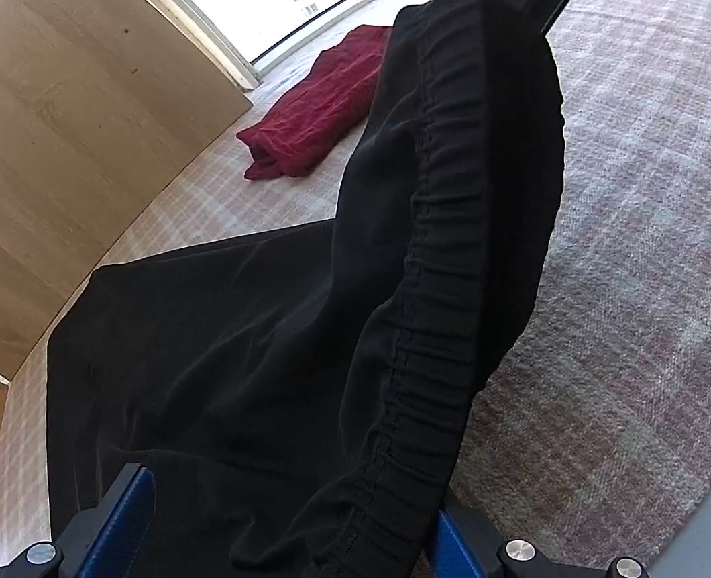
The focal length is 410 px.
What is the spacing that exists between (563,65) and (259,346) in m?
0.299

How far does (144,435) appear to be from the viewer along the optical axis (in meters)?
0.206

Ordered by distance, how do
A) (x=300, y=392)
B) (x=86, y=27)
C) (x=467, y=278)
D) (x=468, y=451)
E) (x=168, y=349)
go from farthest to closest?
(x=86, y=27), (x=168, y=349), (x=300, y=392), (x=468, y=451), (x=467, y=278)

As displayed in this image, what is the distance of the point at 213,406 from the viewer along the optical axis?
0.642 ft

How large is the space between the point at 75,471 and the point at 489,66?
327mm

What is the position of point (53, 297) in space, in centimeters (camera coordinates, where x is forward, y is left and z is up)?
(46.2, 41.2, 0.4)

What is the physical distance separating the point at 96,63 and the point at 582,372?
58.3 cm

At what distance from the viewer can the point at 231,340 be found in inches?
8.47

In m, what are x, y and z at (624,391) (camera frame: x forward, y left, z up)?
(0.122, -0.098, -0.031)

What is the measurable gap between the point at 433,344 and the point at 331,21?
0.717 meters

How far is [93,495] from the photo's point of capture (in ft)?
0.652

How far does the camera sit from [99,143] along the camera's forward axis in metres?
0.439

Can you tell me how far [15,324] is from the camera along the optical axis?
437 mm

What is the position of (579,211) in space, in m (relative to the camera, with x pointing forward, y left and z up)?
(0.177, -0.109, 0.040)

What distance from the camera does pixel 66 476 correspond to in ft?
0.741

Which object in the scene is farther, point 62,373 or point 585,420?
point 62,373

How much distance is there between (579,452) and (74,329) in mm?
427

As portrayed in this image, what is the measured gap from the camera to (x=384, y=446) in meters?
0.107

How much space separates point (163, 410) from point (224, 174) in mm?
284

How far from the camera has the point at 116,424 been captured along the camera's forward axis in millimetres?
228

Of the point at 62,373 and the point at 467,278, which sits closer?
the point at 467,278

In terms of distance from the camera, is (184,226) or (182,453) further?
(184,226)

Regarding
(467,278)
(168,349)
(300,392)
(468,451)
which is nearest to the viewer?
(467,278)
